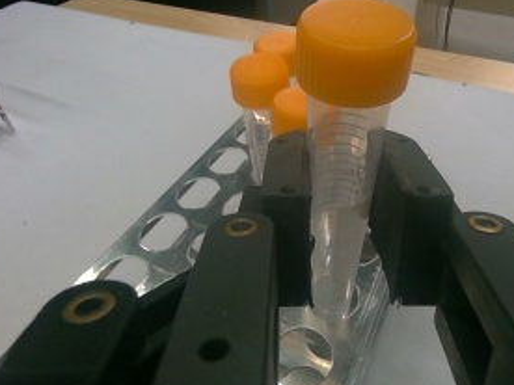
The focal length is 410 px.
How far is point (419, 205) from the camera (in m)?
0.075
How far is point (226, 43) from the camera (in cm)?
45.2
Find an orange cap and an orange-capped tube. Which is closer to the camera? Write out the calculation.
Orange cap: pixel (257, 71), depth ≈ 14.0 cm
Orange-capped tube: pixel (356, 32), depth ≈ 6.1 cm
Depths: 6.1 < 14.0
Answer: orange-capped tube
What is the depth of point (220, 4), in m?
1.484
